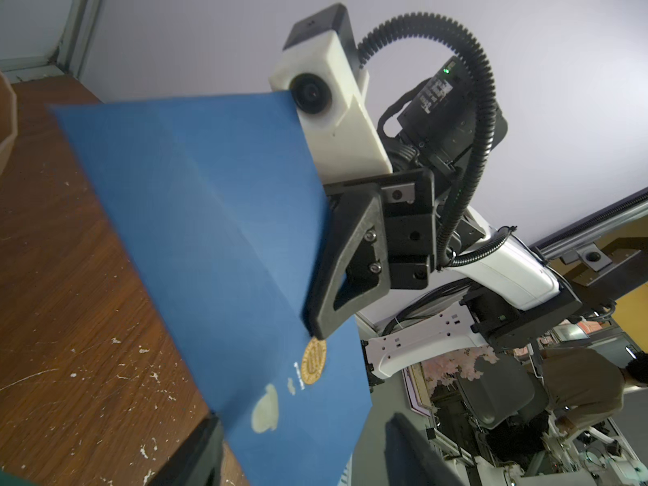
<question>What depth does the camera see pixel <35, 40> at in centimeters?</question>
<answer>About 46.8 centimetres</answer>
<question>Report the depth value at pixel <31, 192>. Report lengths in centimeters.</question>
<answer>About 35.1 centimetres</answer>
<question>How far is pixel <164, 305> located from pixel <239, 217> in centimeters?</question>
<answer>About 3.6 centimetres</answer>
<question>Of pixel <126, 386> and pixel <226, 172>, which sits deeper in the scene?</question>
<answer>Pixel <126, 386></answer>
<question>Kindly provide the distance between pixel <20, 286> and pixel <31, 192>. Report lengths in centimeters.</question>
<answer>About 13.8 centimetres</answer>
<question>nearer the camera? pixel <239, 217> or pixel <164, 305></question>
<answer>Pixel <164, 305></answer>
